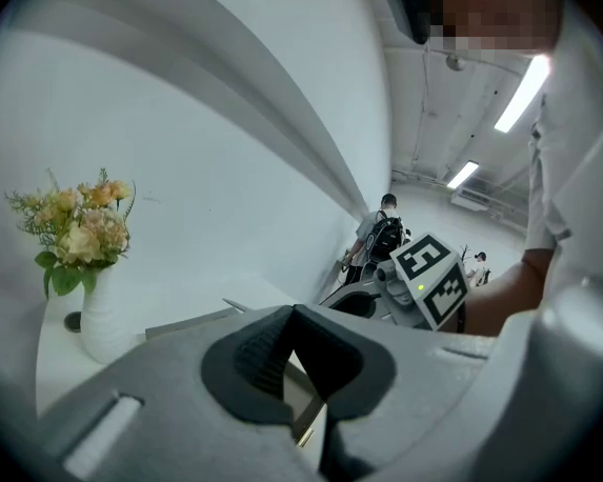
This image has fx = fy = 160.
Between pixel (277, 112) and pixel (418, 168), how much farther out is the latter?
A: 260.7cm
B: 28.5cm
C: 59.6cm
D: 124.6cm
Answer:
A
Say which is nearer to the lens: pixel (275, 197) or pixel (396, 120).
A: pixel (275, 197)
B: pixel (396, 120)
Answer:
A
Ranking pixel (260, 268) and pixel (203, 313) by distance from the camera, which comes out farther?
A: pixel (203, 313)
B: pixel (260, 268)
Answer:
B
Give me the range from the camera to pixel (424, 284).
A: 50.5cm
B: 96.2cm
C: 26.5cm
D: 13.9cm
Answer:
D
Roughly how far is pixel (418, 168) from pixel (260, 268) in the actual scene?
A: 813.1cm
B: 421.6cm
Answer:
B
